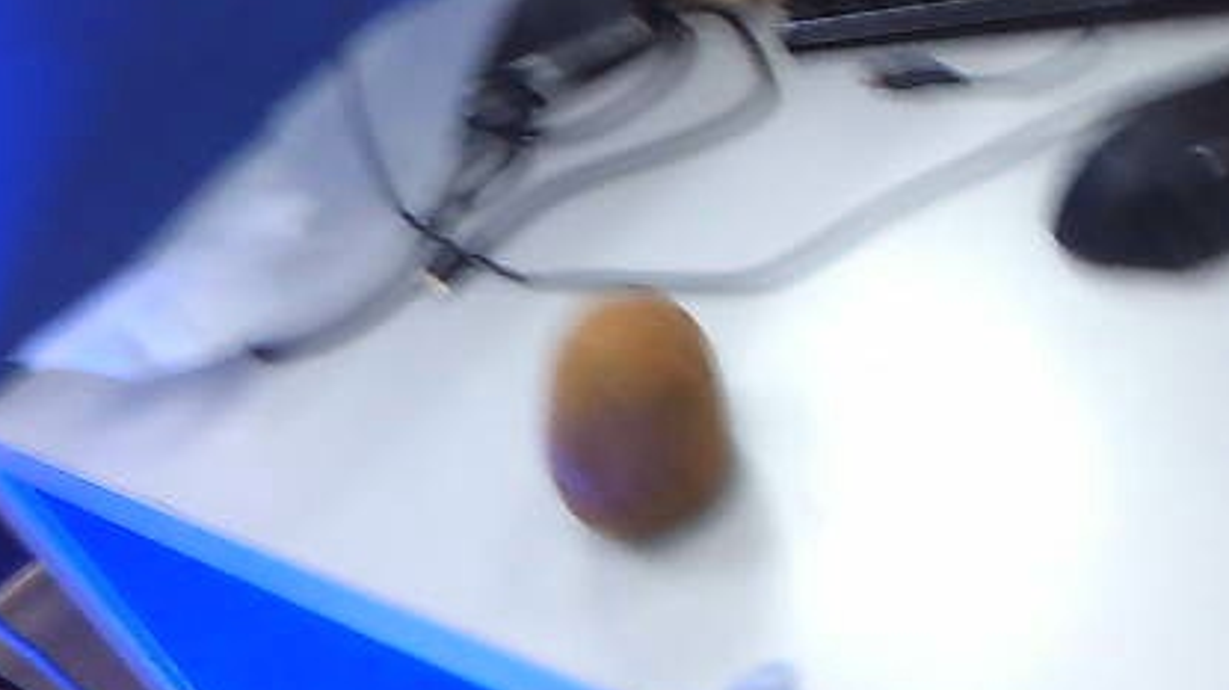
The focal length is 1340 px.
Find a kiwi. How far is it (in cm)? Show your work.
Position in the image: (638, 413)
Opposite edges: (617, 295), (652, 542)
Size in pixels = sqrt((652 - 617)**2 + (542 - 295)**2) = 249 px
Actual size ~ 6.8 cm
Depth = focal length * actual size / size in pixels = 1340 * 6.8 / 249 = 36.6 cm
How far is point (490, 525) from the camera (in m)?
0.403
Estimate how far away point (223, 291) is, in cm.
52.8
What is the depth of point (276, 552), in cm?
42.4
